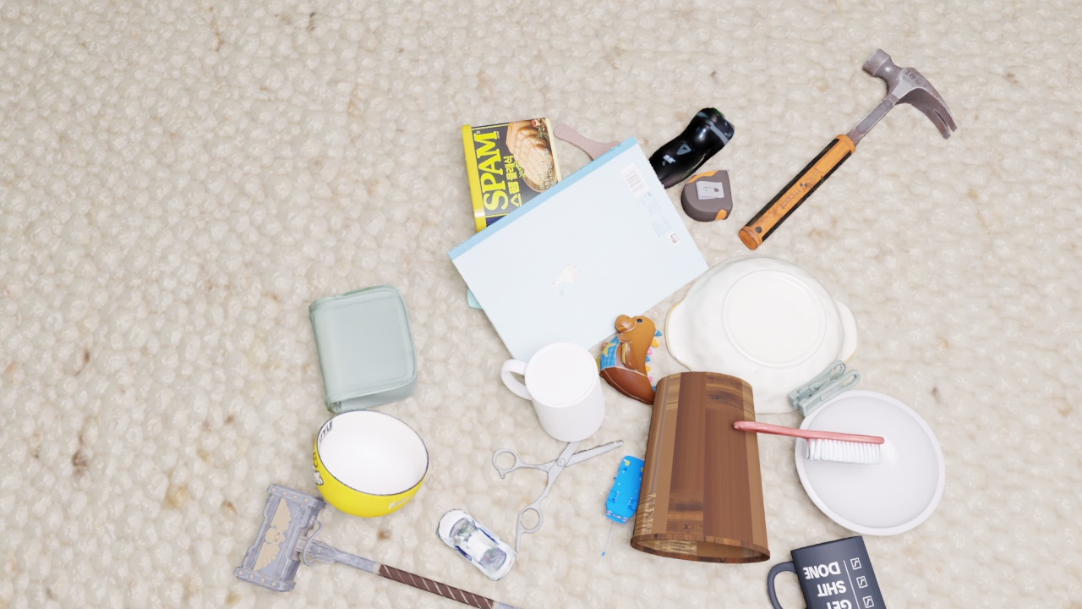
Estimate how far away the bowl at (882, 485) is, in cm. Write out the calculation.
Edges: (795, 463), (944, 463)
True size parallel to the image plane ≈ 15.7 cm
Apparent size = 944 - 795 = 149 px
Focal length ≈ 780 px
Distance from the camera = focal length · true size / apparent size = 780 · 15.7 / 149 = 82.2 cm
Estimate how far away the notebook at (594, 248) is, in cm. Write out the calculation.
Edges: (488, 319), (673, 204)
True size parallel to the image plane ≈ 24.6 cm
Apparent size = √((673 - 488)² + (319 - 204)²) = 218 px
Distance from the camera = focal length · true size / apparent size = 780 · 24.6 / 218 = 88.0 cm
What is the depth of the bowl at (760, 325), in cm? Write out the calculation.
Edges: (699, 277), (815, 376)
True size parallel to the image plane ≈ 16.9 cm
Apparent size = √((815 - 699)² + (376 - 277)²) = 153 px
Distance from the camera = focal length · true size / apparent size = 780 · 16.9 / 153 = 86.2 cm
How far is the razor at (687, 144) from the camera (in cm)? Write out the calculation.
Edges: (658, 178), (724, 117)
True size parallel to the image plane ≈ 10.7 cm
Apparent size = √((724 - 658)² + (178 - 117)²) = 90 px
Distance from the camera = focal length · true size / apparent size = 780 · 10.7 / 90 = 92.7 cm
